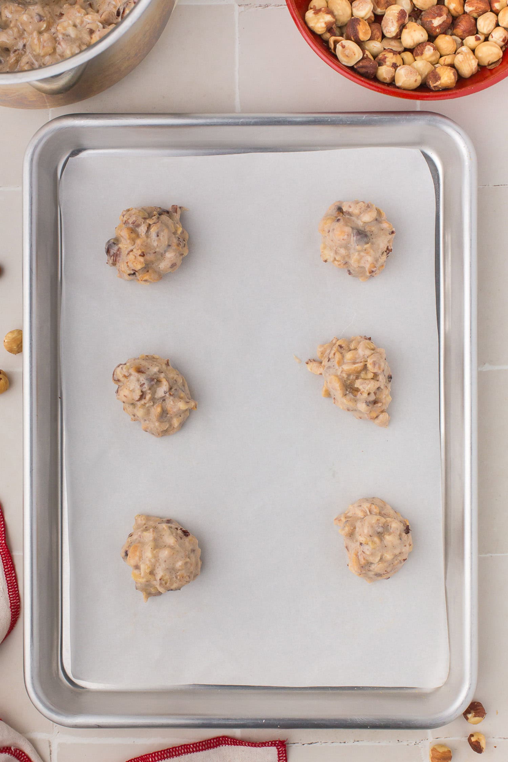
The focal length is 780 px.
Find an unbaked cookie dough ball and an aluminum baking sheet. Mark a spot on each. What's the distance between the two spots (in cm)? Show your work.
Unbaked cookie dough ball: at (355, 377), depth ≈ 41.1 cm
Aluminum baking sheet: at (253, 440), depth ≈ 42.8 cm
Offset across the image ≈ 6.4 cm
Depth offset = 42.8 − 41.1 = 1.7 cm
Straight-line distance = √(offset across the image² + depth offset²) = √(6.4² + 1.7²) = 6.6 cm
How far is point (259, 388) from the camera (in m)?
0.429
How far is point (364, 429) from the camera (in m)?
0.428
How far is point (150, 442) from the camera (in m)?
0.426
